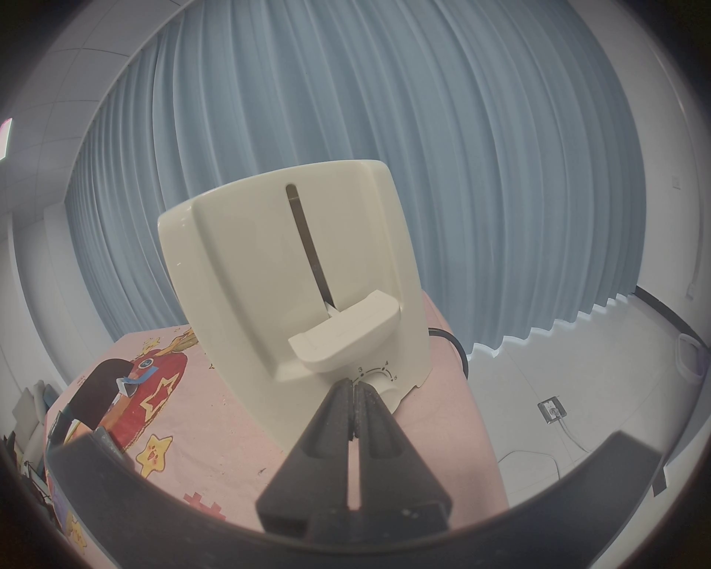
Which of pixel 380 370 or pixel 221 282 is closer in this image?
pixel 221 282

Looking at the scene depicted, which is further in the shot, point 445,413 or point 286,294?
point 445,413

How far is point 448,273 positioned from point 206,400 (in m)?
0.93

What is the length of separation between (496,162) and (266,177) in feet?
3.07

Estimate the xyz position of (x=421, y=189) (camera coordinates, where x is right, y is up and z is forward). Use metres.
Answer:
(0.264, 0.373, 0.697)

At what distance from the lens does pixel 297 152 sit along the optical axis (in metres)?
0.64

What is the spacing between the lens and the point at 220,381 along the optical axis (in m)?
0.19

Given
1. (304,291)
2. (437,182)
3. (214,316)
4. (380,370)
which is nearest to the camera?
(214,316)

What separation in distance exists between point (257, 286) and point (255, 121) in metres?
0.95

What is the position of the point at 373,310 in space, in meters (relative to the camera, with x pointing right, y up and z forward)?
(0.008, -0.013, 0.088)

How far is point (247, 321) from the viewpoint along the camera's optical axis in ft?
0.23

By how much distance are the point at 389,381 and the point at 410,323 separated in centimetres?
3.8

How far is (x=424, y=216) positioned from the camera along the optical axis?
0.74m

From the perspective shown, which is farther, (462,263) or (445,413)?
(462,263)

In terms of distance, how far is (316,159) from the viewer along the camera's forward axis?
0.68 meters

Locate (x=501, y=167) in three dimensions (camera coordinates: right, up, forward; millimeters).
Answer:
(604, 475, 595)

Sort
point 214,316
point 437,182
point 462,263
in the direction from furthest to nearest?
point 462,263 > point 437,182 > point 214,316

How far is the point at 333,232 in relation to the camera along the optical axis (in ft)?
0.28

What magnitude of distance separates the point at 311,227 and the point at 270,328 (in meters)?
0.05

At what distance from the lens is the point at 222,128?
0.61m

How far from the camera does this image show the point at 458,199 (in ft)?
2.29

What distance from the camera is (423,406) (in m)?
0.12

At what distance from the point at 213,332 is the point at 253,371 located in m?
0.02
